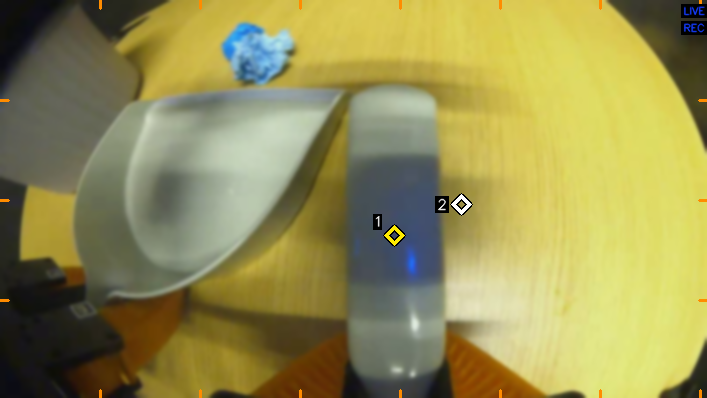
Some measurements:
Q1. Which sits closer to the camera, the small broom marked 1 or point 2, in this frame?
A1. small broom marked 1

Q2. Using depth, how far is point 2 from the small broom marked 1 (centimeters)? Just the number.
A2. 6.9

